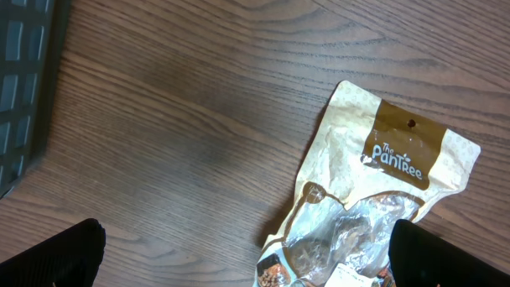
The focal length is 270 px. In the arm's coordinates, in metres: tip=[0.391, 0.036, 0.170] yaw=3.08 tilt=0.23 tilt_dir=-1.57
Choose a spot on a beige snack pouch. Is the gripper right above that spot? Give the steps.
Beige snack pouch: at (387, 162)
Where the gripper would land: (245, 133)
Offset right in the image ≈ 0.128 m
Offset up in the image ≈ -0.019 m
Image right, in the arm's axes = (cos(yaw), sin(yaw)) = (cos(3.08), sin(3.08)) = (-0.998, 0.062)
Image up, in the arm's axes = (-sin(yaw), cos(yaw)) = (-0.062, -0.998)
Move = offset right * image right + offset up * image up = 0.128 * (-0.998, 0.062) + (-0.019) * (-0.062, -0.998) = (-0.127, 0.027) m
Goal = tip + move = (0.391, 0.036) + (-0.127, 0.027) = (0.264, 0.063) m
Length of the move = sqrt((-0.127)^2 + 0.027^2) = 0.130 m
Lined up (within 0.02 m)? 0.130 >= 0.02, so no
